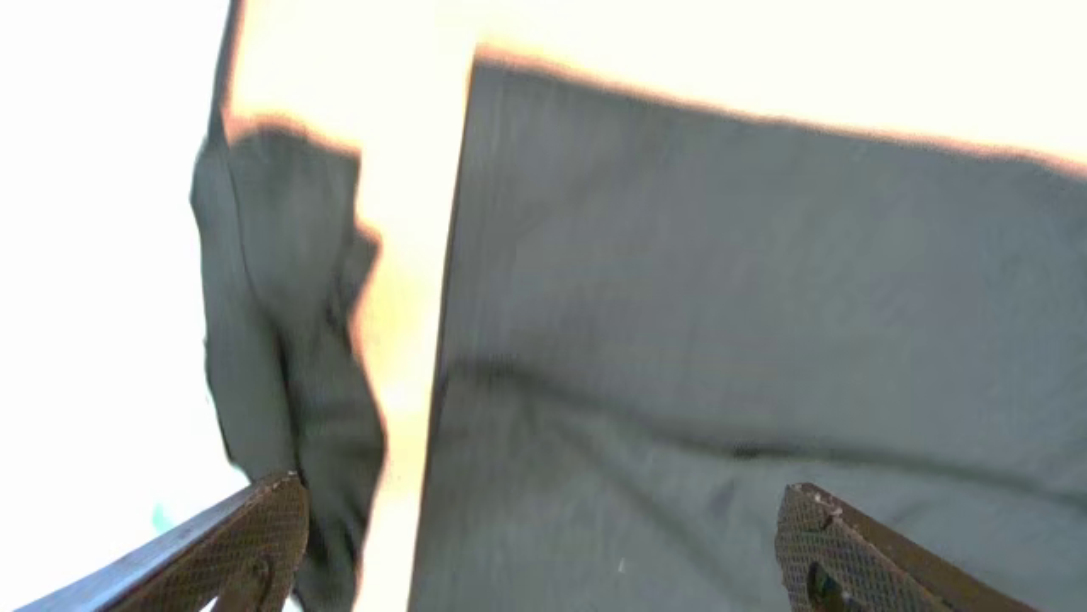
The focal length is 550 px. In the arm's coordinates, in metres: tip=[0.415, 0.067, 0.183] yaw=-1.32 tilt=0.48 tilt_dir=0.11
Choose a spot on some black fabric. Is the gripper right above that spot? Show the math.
Black fabric: pixel (289, 255)
Spot straight below the gripper: (516, 379)
Error right in the picture ≈ -0.107 m
Error up in the picture ≈ 0.059 m
Picture right, in the arm's axes = (cos(yaw), sin(yaw)) = (cos(-1.32), sin(-1.32)) = (0.248, -0.969)
Picture up, in the arm's axes = (-sin(yaw), cos(yaw)) = (0.969, 0.248)
Move = error right * picture right + error up * picture up = -0.107 * (0.248, -0.969) + 0.059 * (0.969, 0.248) = (0.031, 0.118) m
New position = tip + move = (0.415, 0.067) + (0.031, 0.118) = (0.446, 0.185) m
Length of the move = sqrt(0.031^2 + 0.118^2) = 0.122 m
Lined up (within 0.02 m)? 0.122 >= 0.02, so no
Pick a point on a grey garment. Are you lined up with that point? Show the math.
Grey garment: pixel (768, 305)
Spot straight below the gripper: (516, 379)
Error right in the picture ≈ 0.134 m
Error up in the picture ≈ 0.041 m
Picture right, in the arm's axes = (cos(yaw), sin(yaw)) = (cos(-1.32), sin(-1.32)) = (0.248, -0.969)
Picture up, in the arm's axes = (-sin(yaw), cos(yaw)) = (0.969, 0.248)
Move = error right * picture right + error up * picture up = 0.134 * (0.248, -0.969) + 0.041 * (0.969, 0.248) = (0.073, -0.120) m
New position = tip + move = (0.415, 0.067) + (0.073, -0.120) = (0.488, -0.053) m
Length of the move = sqrt(0.073^2 + (-0.120)^2) = 0.140 m
Lined up (within 0.02 m)? 0.140 >= 0.02, so no
